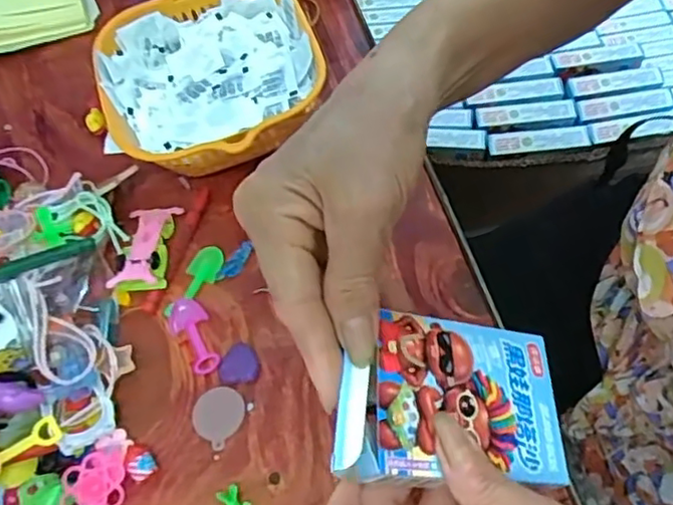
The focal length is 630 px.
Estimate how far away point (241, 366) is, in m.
0.36
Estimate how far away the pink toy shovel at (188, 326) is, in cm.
36.8
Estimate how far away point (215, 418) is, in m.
0.35
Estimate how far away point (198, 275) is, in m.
0.39
